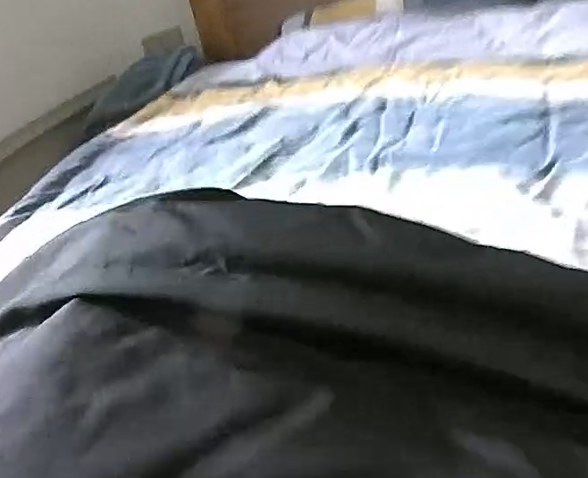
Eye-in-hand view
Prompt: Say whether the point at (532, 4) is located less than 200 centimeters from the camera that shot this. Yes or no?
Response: Yes

